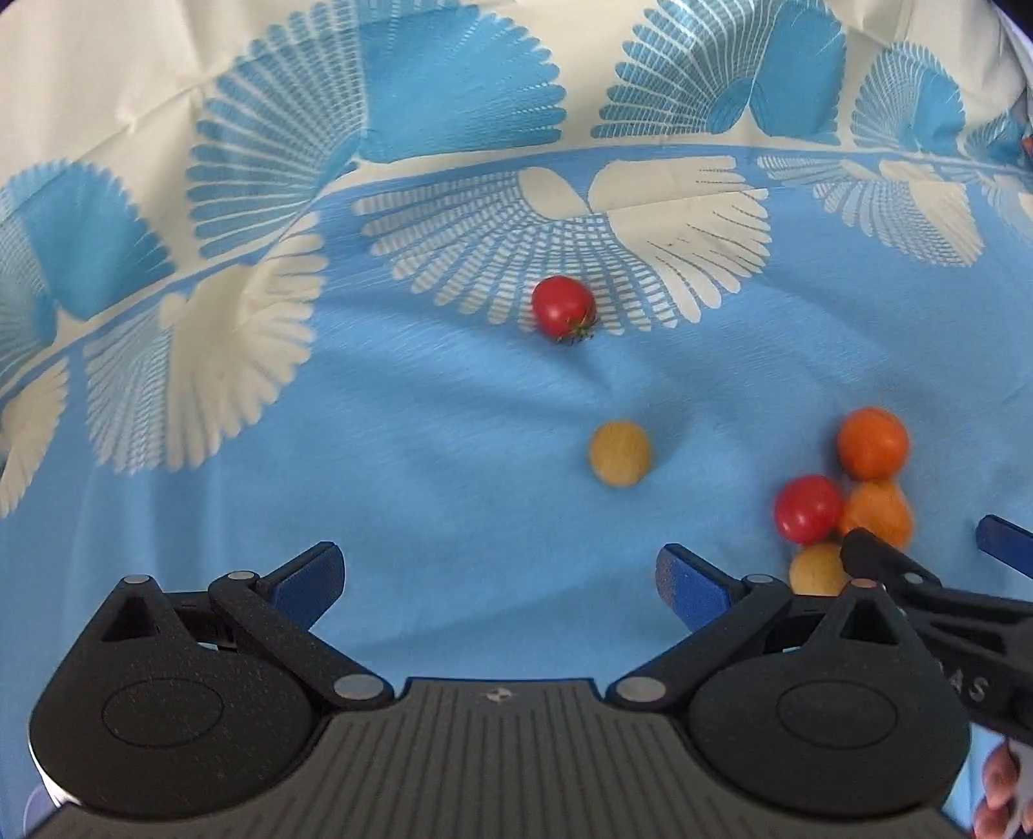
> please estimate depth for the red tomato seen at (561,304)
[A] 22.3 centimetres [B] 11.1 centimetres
[A] 22.3 centimetres
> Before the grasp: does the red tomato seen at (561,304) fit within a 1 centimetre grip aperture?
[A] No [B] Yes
[A] No
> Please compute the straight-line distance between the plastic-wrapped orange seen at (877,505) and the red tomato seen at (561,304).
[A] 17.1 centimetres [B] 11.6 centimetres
[A] 17.1 centimetres
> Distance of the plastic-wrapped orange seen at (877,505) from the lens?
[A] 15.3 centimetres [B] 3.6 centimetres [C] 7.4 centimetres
[A] 15.3 centimetres
